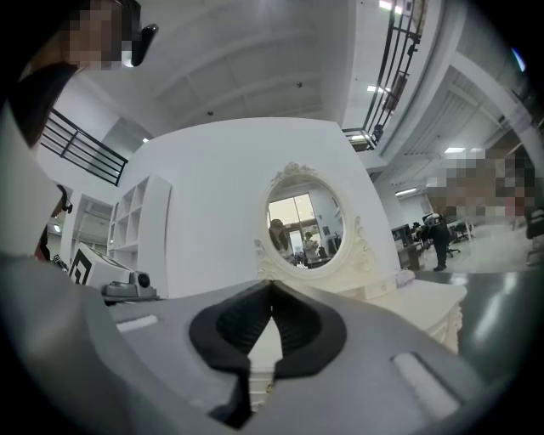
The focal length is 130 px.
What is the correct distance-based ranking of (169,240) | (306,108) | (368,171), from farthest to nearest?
(306,108) > (368,171) > (169,240)

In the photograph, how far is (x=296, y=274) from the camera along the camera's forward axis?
644 mm

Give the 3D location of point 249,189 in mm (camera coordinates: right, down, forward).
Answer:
(-159, -199, 868)

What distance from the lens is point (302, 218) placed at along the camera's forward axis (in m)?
0.767

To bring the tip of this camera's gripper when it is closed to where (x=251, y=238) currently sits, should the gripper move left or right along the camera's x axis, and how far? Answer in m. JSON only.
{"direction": "left", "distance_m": 0.122}

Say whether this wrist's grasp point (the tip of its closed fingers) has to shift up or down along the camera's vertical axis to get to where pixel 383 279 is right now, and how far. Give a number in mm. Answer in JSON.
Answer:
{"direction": "down", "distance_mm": 228}

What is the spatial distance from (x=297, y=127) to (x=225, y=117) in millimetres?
4411

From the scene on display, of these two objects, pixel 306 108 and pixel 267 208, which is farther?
pixel 306 108

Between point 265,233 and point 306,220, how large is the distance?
257 millimetres

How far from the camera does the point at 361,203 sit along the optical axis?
69.6 cm

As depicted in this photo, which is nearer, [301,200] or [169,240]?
[301,200]

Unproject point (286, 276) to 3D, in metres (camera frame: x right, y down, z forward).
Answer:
(0.079, 0.320, 0.656)

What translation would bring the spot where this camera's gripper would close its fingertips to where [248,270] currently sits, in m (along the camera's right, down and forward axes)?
(-0.133, 0.260, 0.611)

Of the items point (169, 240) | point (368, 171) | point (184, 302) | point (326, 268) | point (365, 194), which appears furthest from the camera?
point (368, 171)

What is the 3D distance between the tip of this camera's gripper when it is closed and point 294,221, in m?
0.681

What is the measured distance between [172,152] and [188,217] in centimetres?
108.0

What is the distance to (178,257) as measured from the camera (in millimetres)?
876

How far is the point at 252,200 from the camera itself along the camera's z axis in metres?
0.838

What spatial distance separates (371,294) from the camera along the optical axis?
44.8 cm

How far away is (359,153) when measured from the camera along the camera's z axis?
235.8 centimetres

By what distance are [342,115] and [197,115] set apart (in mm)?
5038

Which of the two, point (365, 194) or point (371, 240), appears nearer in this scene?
point (371, 240)

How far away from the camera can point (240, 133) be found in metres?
1.089

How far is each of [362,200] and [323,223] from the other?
296mm

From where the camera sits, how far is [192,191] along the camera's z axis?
101.4 centimetres

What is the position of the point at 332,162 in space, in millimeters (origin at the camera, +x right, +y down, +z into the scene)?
(421, -384, 804)

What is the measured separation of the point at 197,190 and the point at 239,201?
0.455m
